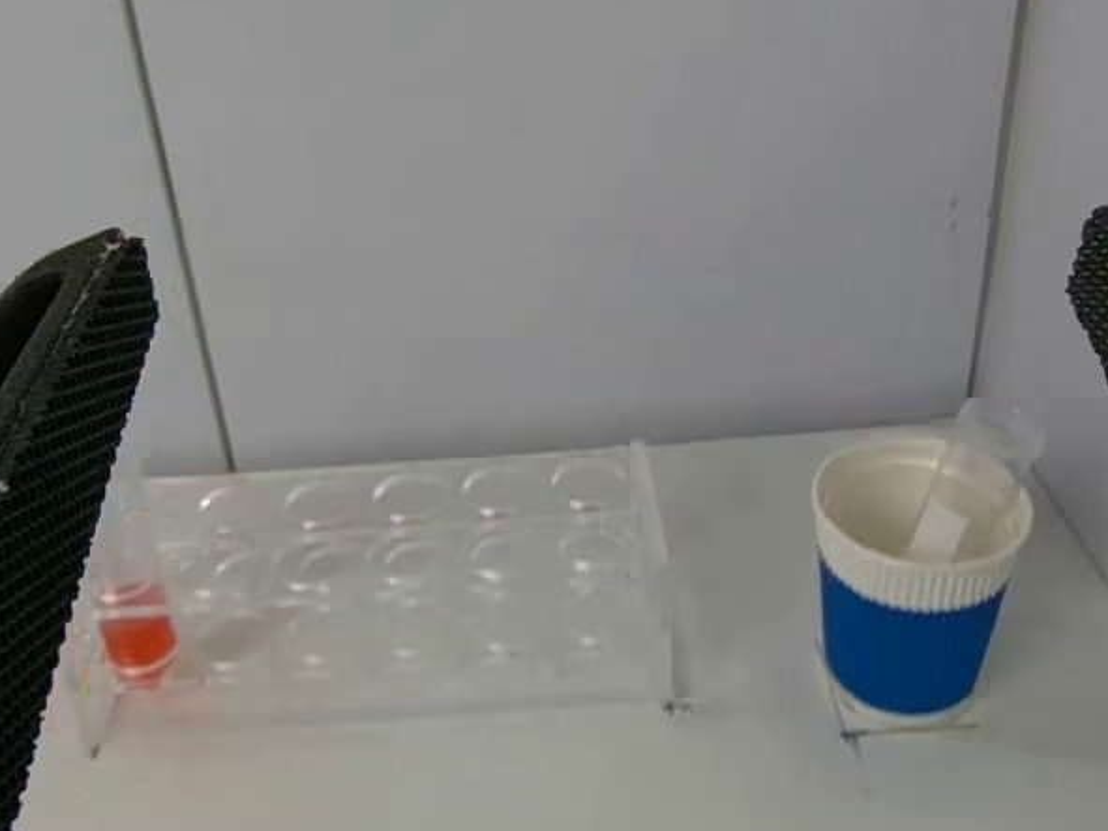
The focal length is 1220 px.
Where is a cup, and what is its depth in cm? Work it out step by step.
Pixel: (906, 608)
Edges: (918, 437), (936, 715)
Size in the image = √((936 − 918)² + (715 − 437)²) = 279 px
True size ≈ 10.5 cm
Depth = focal length × true size ÷ size in the image = 1220 × 10.5 ÷ 279 = 45.9 cm
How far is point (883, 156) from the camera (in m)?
0.58
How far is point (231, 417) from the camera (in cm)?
63.7
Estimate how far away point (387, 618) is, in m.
0.53
